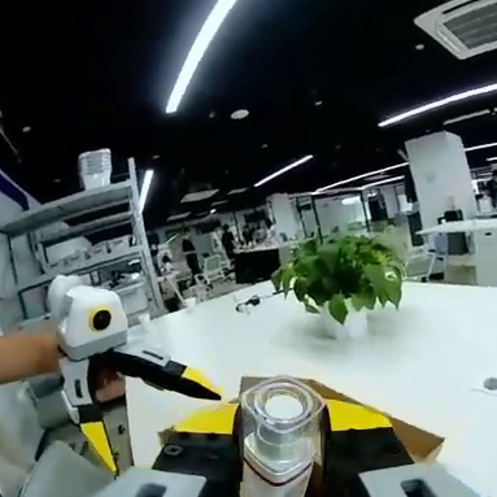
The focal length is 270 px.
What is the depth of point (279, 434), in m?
0.09
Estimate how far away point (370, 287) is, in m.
0.68
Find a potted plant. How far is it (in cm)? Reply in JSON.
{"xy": [341, 275], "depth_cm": 67.6}
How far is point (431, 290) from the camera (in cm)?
95.9
